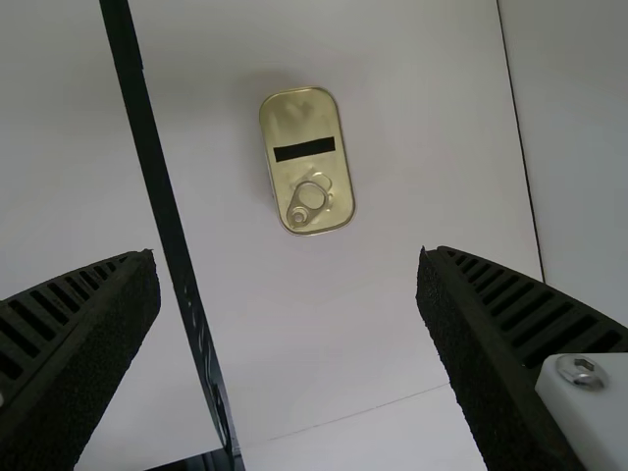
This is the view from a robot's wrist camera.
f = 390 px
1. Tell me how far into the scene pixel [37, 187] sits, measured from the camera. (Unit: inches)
11.1 in.
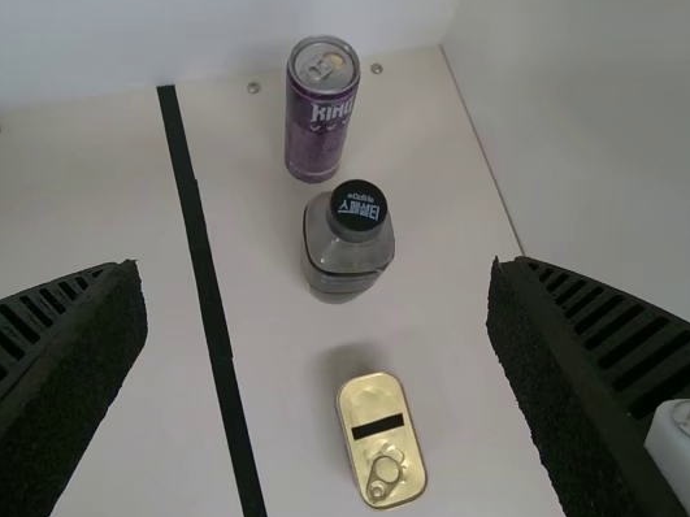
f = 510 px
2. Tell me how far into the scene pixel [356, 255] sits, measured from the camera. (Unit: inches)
14.2 in.
